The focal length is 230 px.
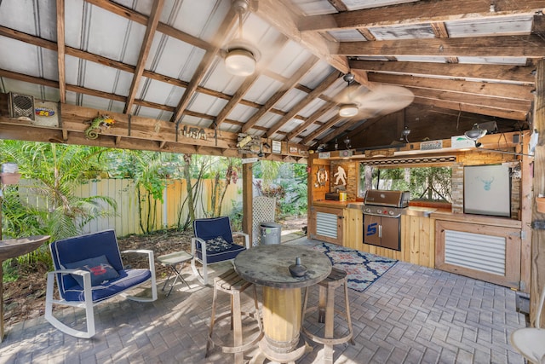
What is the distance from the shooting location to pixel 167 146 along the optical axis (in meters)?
4.26

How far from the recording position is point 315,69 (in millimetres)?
3627

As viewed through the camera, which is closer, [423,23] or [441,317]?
[423,23]

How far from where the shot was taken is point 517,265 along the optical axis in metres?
3.59

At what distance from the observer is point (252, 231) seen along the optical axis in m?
5.38

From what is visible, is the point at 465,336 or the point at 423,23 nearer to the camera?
the point at 423,23

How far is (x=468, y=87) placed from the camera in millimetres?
3061

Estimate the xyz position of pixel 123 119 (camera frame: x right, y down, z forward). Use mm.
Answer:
(-2195, -913, 3367)

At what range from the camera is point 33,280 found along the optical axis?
361 cm

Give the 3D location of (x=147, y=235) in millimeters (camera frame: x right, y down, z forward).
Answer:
(-3314, 1425, 6090)

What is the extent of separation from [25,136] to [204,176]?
429 centimetres

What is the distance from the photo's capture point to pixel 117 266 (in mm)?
3119

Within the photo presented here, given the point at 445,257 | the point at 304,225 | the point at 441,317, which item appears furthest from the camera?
the point at 304,225

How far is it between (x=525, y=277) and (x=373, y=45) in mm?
4170

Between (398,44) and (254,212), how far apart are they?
13.6 ft

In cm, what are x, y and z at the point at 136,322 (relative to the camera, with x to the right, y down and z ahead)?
(-162, 168, 273)

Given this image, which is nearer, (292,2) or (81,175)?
(292,2)

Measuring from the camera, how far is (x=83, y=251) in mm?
2934

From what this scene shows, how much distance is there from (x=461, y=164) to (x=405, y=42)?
132 inches

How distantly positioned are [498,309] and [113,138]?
606cm

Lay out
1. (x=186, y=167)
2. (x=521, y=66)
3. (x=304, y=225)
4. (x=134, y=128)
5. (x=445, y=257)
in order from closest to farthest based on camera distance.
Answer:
(x=521, y=66), (x=134, y=128), (x=445, y=257), (x=186, y=167), (x=304, y=225)

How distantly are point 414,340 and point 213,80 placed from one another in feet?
13.3

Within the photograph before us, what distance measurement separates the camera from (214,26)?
2492 millimetres
